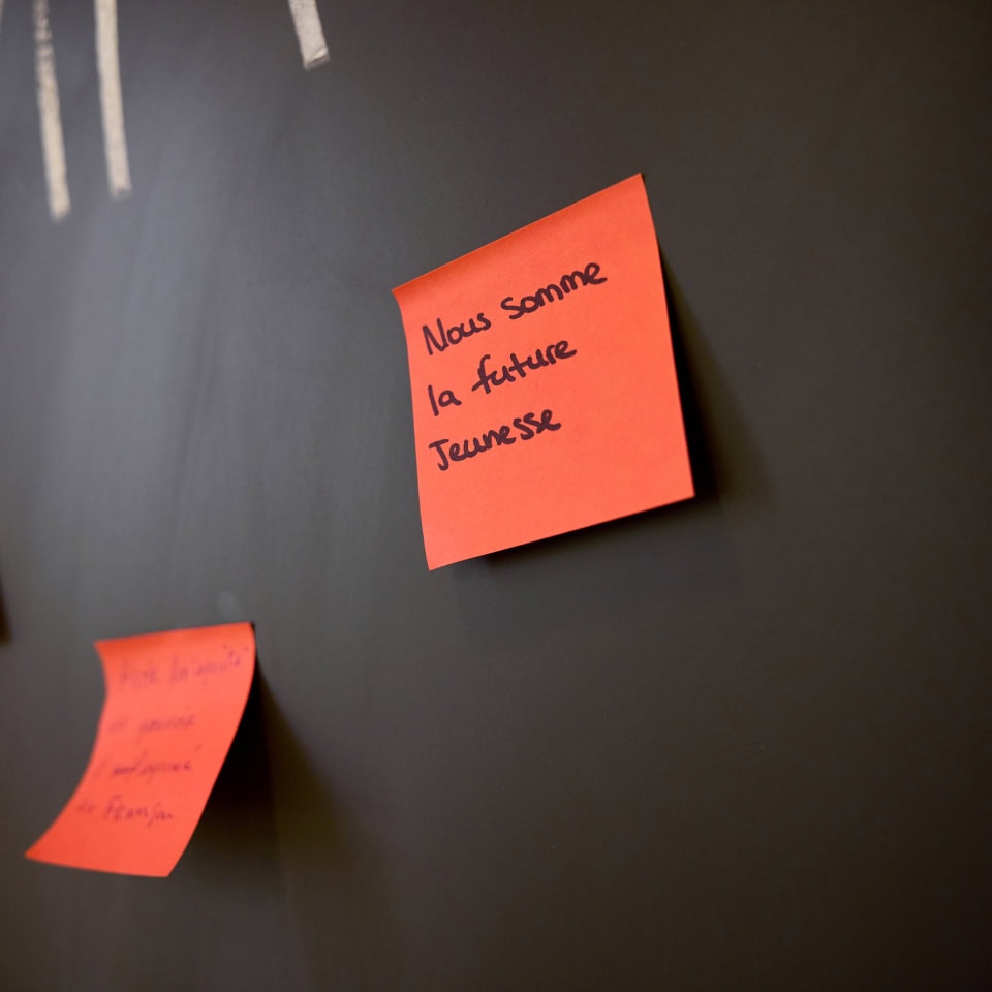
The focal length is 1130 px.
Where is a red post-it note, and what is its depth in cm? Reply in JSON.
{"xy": [546, 380], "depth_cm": 26.3}
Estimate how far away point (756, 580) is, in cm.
24.2
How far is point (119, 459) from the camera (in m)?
0.35
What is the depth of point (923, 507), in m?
0.23
